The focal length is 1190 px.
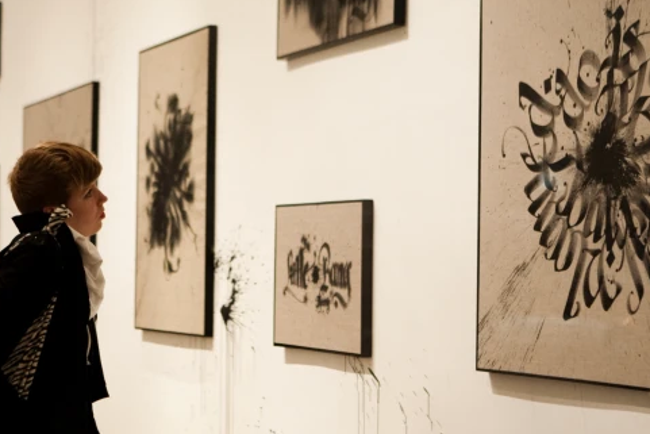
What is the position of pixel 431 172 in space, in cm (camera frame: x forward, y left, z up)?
(356, -32, 13)

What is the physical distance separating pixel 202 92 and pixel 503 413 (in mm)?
2166

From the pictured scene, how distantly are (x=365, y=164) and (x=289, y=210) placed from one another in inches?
17.9

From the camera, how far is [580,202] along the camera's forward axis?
9.75ft

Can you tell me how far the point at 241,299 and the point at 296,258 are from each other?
512 mm

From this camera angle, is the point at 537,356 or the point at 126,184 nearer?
the point at 537,356

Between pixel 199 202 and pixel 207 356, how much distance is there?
25.0 inches

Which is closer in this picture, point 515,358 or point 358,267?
point 515,358

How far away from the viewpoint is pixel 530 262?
3106 mm

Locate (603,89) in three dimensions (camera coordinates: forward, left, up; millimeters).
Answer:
(2917, -671, 306)

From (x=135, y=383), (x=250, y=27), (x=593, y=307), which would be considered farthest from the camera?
(x=135, y=383)

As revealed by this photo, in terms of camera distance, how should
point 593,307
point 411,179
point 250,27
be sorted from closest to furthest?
point 593,307 → point 411,179 → point 250,27

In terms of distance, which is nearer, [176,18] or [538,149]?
[538,149]

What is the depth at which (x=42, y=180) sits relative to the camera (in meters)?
3.10

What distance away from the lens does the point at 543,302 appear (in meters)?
3.06

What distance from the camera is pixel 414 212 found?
363 cm

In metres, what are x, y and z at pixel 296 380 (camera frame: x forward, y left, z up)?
(4.22, 0.10, -0.58)

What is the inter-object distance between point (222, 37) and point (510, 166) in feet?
6.35

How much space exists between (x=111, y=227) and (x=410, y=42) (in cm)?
258

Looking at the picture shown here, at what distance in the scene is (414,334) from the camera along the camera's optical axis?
3.61 meters

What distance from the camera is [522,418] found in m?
3.16

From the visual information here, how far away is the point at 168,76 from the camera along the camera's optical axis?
16.9 feet

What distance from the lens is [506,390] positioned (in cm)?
322
